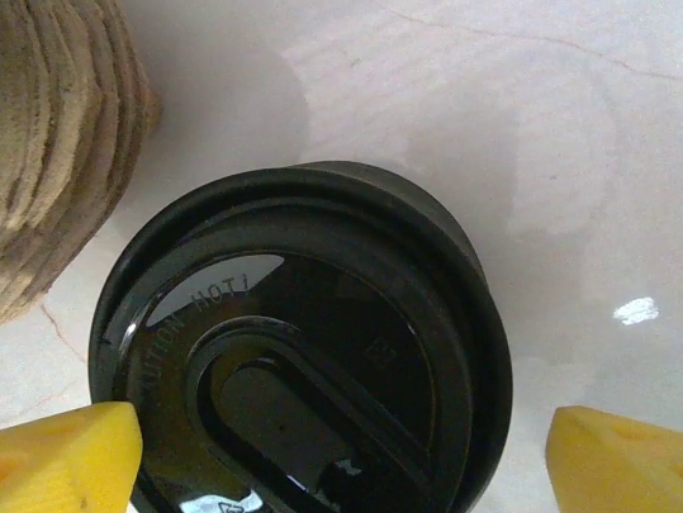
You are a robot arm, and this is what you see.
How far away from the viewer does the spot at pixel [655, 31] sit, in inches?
It's roughly 4.6 inches from the lens.

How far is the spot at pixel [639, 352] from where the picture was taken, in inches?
5.2 inches.

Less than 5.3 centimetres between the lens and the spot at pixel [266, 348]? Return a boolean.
false

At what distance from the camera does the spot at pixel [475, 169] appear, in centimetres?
Around 13.1 centimetres.

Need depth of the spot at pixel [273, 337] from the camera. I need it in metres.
Somewhere near 0.093 metres.

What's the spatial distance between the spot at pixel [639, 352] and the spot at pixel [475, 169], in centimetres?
Roughly 6.5 centimetres.

